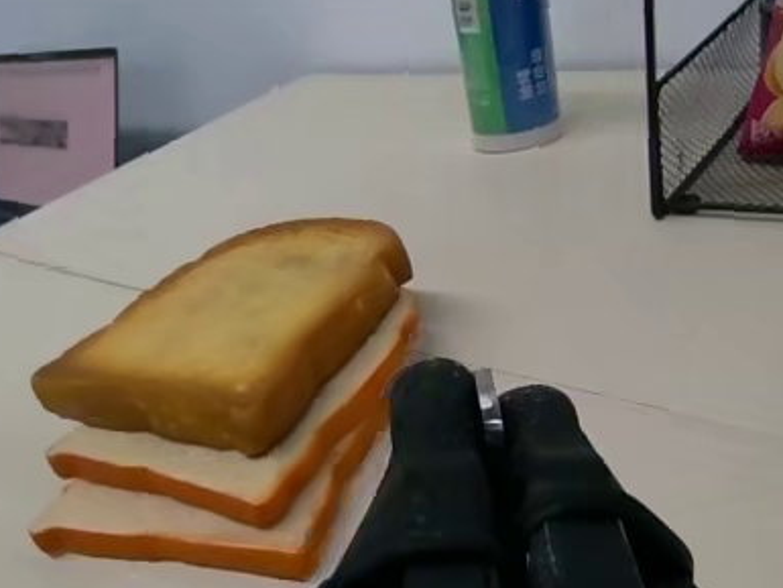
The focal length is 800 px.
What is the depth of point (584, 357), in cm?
32.2
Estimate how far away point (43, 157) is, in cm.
103.9
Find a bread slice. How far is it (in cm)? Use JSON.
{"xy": [216, 361], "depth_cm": 28.4}
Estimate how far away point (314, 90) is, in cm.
77.1
